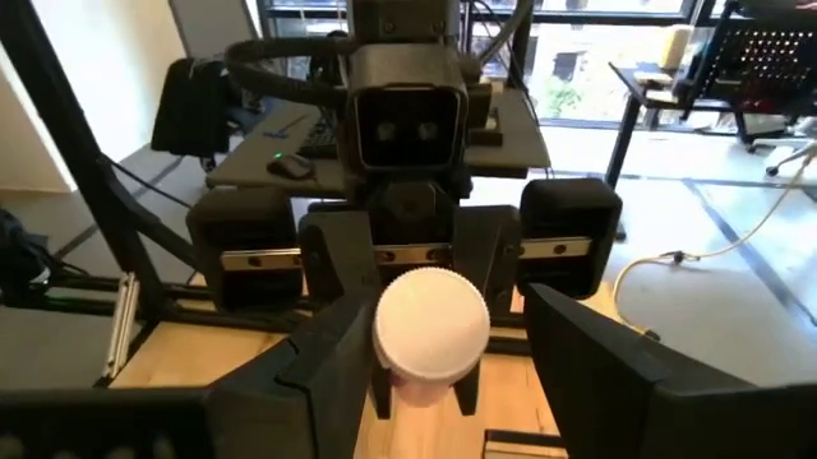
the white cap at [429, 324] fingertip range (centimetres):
1.7
